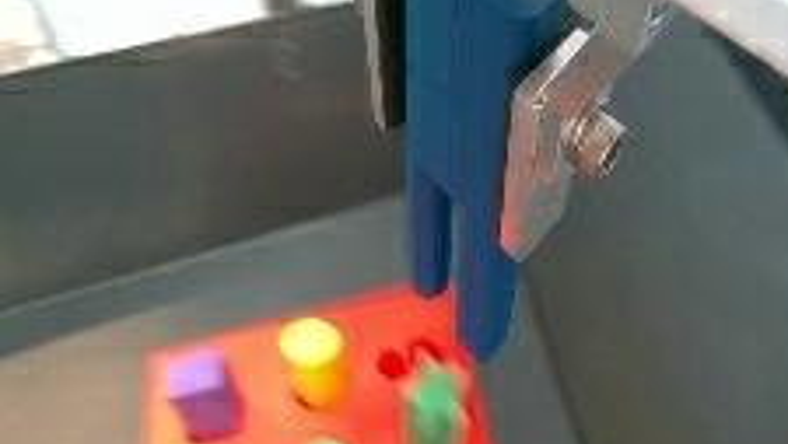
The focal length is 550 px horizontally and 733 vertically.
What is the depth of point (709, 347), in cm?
37.0
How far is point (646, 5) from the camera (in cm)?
9.0
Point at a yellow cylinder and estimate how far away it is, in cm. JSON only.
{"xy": [313, 351], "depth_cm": 35.2}
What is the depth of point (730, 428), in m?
0.353
